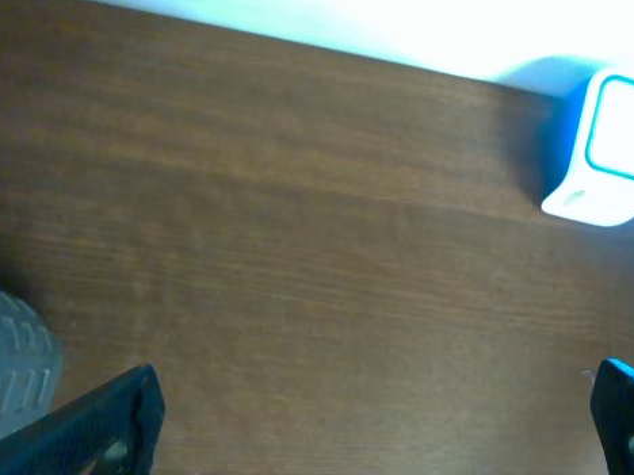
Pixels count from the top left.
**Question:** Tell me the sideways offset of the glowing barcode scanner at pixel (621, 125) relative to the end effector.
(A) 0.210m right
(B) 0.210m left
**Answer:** A

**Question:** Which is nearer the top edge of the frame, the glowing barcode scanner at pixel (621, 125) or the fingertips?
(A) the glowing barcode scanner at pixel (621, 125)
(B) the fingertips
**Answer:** A

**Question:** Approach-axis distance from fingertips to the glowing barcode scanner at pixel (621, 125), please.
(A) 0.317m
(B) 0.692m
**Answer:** A

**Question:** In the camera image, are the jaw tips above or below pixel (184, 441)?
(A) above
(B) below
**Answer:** A

